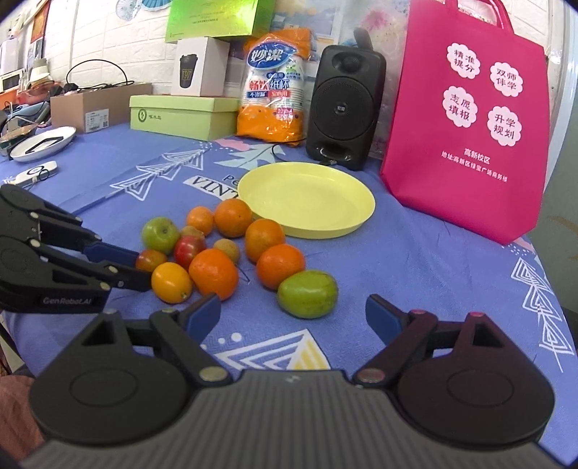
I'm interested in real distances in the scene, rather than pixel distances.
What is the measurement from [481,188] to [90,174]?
646mm

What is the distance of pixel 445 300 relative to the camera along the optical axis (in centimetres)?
23.6

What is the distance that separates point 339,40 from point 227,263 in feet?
1.790

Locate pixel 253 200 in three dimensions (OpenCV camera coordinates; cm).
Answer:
(-4.9, -4.1, 34.8)

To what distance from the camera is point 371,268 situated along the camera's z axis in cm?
27.0

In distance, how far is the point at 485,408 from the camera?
3.6cm

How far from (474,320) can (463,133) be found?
1.287 ft

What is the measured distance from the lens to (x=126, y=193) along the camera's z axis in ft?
1.074

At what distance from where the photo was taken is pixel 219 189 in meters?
0.364

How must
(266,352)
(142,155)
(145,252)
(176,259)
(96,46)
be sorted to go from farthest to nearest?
1. (96,46)
2. (142,155)
3. (176,259)
4. (145,252)
5. (266,352)

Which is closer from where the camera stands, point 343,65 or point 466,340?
point 466,340

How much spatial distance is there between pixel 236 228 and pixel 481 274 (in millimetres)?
309

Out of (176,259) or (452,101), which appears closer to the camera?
(176,259)

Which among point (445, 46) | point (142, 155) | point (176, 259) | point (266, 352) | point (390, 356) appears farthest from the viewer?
point (142, 155)

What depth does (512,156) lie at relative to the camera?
31.9 centimetres

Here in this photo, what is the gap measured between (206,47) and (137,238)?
1.557ft

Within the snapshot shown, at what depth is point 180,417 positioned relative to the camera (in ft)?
0.134

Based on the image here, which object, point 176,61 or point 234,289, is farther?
point 176,61

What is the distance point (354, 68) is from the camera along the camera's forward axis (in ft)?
1.335

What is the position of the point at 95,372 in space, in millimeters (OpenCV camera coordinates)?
(-48, 34, 46)

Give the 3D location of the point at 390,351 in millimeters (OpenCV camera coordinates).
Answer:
(27, 33, 65)

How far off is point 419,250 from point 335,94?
309 mm

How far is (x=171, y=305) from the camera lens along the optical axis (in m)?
0.191
